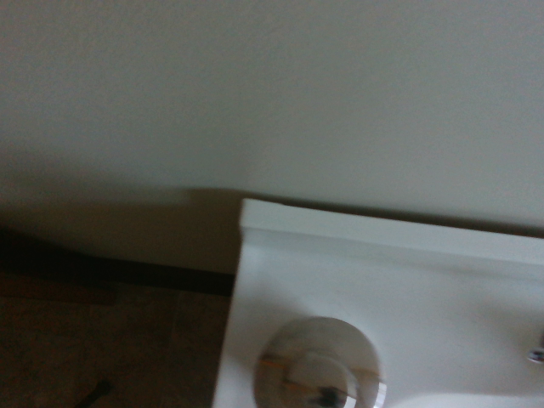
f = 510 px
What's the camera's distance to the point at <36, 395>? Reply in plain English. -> Roughly 113.4 centimetres.
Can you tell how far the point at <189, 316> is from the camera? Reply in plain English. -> The depth is 115.8 centimetres.
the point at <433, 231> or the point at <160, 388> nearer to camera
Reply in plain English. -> Going with the point at <433, 231>.
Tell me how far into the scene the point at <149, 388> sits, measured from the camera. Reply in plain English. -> Maybe 113.5 centimetres.
